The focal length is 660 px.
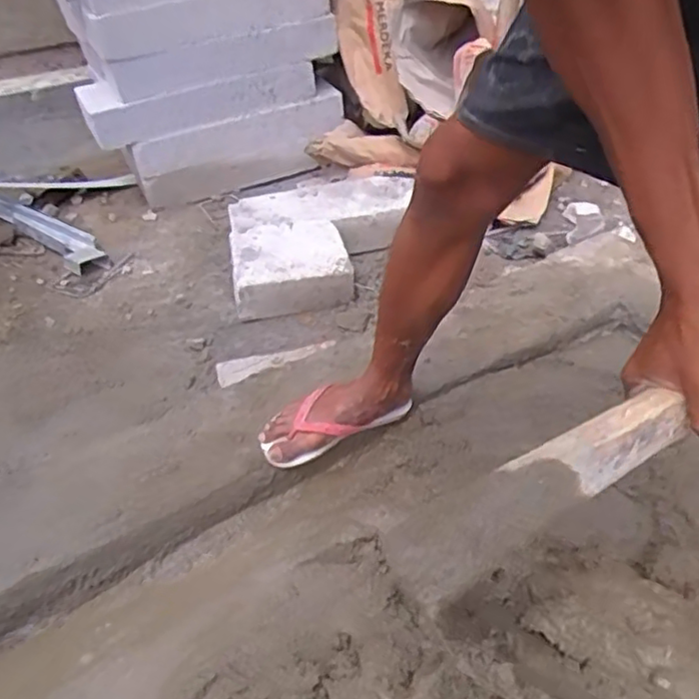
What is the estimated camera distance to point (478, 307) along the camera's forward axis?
121.9cm

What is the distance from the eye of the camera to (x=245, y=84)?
1717mm

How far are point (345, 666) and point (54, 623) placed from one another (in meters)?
0.40

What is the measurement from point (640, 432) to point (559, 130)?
25.6 cm

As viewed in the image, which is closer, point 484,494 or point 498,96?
point 484,494

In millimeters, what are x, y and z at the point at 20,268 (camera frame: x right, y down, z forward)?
(-755, -184, 1566)

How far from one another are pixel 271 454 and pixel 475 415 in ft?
1.03

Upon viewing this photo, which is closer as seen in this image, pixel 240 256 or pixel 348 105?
pixel 240 256

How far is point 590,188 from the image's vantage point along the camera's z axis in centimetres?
166.9

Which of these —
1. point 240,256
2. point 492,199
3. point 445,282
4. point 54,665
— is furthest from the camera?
point 240,256

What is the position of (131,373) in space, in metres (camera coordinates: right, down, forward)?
(-0.411, 0.046, 1.272)

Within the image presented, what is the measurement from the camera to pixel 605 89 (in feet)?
1.31

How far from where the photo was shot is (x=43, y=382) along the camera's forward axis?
126.8 cm

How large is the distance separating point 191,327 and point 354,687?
32.73 inches

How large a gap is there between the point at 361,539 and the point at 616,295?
0.70 meters

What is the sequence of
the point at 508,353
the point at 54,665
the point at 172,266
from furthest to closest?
the point at 172,266
the point at 508,353
the point at 54,665

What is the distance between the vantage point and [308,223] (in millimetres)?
1468

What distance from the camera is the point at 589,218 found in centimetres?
144.6

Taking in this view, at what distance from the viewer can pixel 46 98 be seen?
6.429ft

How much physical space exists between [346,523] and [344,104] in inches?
53.29

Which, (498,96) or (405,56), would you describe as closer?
(498,96)

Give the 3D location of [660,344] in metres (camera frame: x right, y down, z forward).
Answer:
(0.219, -0.003, 0.450)

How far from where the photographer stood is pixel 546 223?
1.63 m
